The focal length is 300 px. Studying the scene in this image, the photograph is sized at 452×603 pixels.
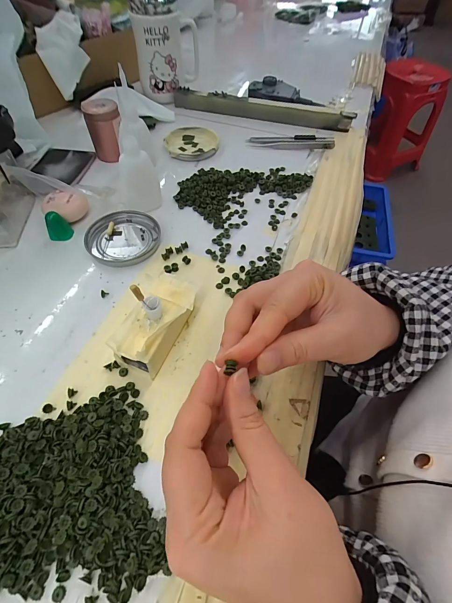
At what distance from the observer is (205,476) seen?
134mm

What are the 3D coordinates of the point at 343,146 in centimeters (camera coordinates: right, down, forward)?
(17.7, -23.3, 45.1)

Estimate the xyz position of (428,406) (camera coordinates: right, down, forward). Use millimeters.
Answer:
(146, 76, 217)

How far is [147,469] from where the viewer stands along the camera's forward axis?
0.210 m

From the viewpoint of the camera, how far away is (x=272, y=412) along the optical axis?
23.3 centimetres

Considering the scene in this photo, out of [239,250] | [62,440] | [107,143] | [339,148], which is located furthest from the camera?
[339,148]

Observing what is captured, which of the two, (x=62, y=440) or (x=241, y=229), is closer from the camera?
(x=62, y=440)

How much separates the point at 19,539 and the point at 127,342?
0.425 ft

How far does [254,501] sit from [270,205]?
12.71 inches

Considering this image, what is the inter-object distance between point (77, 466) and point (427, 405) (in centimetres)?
24.8

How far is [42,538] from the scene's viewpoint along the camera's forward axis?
0.181 m

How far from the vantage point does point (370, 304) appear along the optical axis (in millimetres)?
196

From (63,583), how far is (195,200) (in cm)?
35.2

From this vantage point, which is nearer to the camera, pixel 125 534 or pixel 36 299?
pixel 125 534

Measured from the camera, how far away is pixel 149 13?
0.440m

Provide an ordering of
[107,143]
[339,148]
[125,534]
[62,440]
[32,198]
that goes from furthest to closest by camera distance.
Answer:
[339,148] → [107,143] → [32,198] → [62,440] → [125,534]

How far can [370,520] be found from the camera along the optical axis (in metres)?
0.234

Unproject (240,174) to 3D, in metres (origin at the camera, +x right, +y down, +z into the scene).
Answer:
(0.020, -0.169, 0.399)

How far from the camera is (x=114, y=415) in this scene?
220mm

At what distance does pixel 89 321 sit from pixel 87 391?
2.63 inches

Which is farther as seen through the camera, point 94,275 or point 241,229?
point 241,229

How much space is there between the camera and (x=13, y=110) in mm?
412

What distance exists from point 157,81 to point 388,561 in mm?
634
